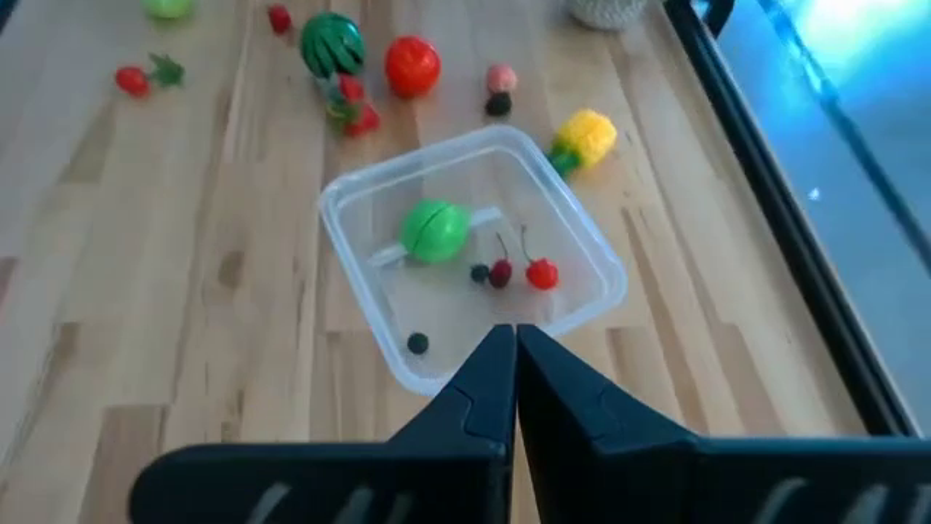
To drag the small dark berry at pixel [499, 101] across to the green ball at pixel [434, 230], does it go up or down in the image?

down

Is the green ball broader than 9 cm?

No.

